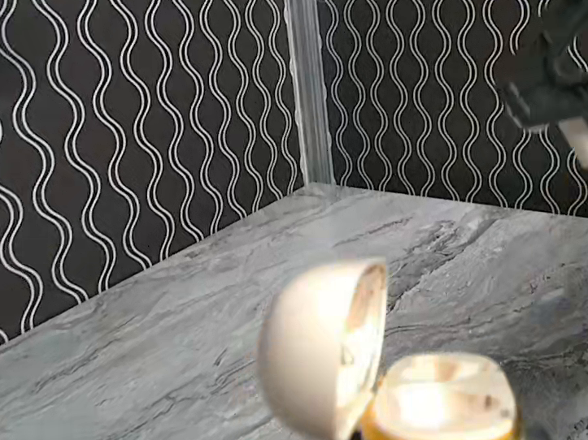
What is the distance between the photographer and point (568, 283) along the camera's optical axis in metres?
0.532

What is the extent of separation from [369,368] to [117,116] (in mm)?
691

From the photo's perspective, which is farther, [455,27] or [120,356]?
[455,27]

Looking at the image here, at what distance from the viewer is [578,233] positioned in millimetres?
624

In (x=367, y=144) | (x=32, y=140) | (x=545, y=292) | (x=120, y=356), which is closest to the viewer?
(x=545, y=292)

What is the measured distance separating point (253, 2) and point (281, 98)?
0.150 metres

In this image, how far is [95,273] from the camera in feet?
2.413

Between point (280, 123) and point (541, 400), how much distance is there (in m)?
0.634

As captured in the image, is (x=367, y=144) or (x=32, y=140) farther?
(x=367, y=144)

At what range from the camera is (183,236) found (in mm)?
818

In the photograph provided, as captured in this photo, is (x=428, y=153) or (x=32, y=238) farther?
(x=428, y=153)

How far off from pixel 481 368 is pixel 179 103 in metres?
0.752

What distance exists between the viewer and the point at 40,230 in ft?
2.252

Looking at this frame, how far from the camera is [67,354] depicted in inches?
23.26

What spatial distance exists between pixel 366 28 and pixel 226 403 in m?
0.589

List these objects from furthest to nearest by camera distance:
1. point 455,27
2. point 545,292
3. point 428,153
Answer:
point 428,153 → point 455,27 → point 545,292

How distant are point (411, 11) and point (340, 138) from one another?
25.5cm

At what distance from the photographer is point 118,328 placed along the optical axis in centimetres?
62.1

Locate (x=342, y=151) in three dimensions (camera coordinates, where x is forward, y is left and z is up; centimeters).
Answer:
(97.2, -9.0, 11.5)

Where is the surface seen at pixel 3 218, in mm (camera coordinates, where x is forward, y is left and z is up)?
(659, 275, 7)

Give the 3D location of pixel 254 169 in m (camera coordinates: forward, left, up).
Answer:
(0.901, 0.051, 0.078)

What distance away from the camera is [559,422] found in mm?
376

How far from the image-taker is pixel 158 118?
769mm
